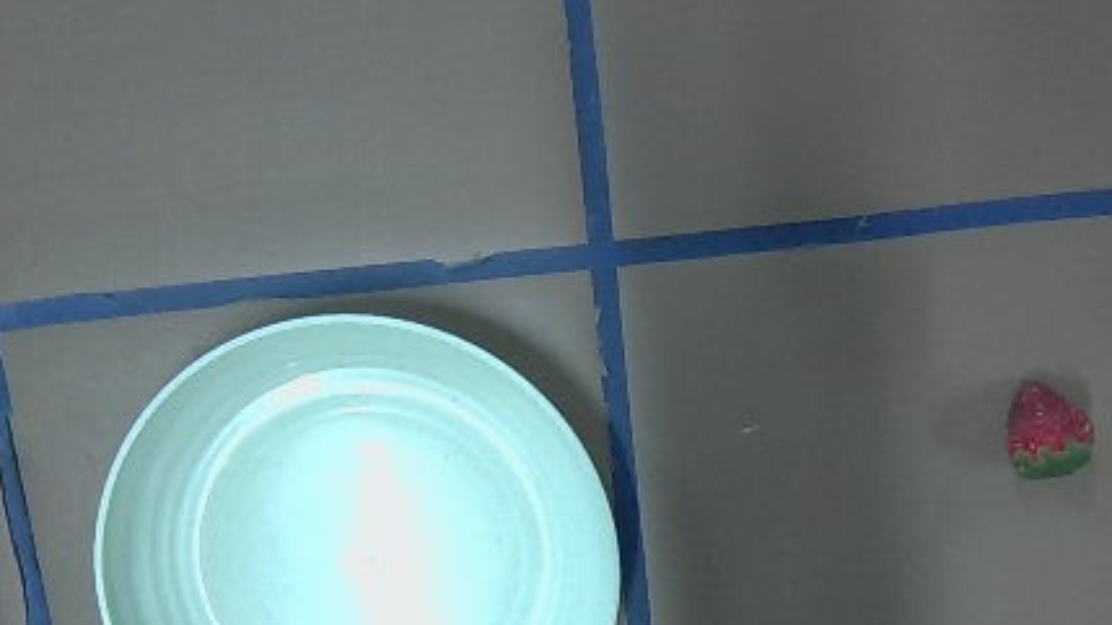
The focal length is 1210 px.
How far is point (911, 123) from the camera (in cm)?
45.3
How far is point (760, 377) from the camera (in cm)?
47.0
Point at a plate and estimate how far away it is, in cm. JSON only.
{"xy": [351, 504], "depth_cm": 47.0}
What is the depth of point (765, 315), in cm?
46.6
